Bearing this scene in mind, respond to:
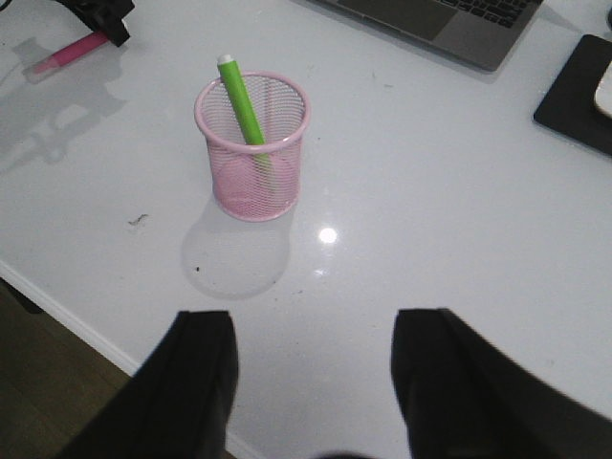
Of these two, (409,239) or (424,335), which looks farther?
(409,239)

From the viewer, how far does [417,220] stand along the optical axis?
0.431 m

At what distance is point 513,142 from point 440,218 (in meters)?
0.135

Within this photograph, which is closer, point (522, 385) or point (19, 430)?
point (522, 385)

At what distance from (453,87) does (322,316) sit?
32.2 cm

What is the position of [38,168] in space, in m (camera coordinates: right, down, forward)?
(-0.247, -0.047, 0.445)

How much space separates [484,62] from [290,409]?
44.4 centimetres

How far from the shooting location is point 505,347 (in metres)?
0.366

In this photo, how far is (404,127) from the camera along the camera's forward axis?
500mm

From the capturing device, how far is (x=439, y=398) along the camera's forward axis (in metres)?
0.086

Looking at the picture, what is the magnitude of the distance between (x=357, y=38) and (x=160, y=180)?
0.307 m

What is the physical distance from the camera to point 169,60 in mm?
543

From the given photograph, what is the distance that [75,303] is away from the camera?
371mm

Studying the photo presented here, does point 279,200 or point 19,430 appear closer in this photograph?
point 279,200

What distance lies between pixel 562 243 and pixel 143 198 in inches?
14.94

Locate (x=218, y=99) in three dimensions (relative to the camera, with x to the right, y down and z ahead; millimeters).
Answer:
(-68, -96, 382)

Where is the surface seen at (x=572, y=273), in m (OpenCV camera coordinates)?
(0.231, 0.047, 0.407)

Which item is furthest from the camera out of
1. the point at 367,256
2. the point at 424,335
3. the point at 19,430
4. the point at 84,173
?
the point at 19,430

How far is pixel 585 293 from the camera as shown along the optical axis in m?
0.397

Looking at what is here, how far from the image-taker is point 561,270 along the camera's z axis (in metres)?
0.409

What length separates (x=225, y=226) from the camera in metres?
0.417

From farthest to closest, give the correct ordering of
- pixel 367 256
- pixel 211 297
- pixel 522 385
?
1. pixel 367 256
2. pixel 211 297
3. pixel 522 385

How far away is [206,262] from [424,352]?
0.316m
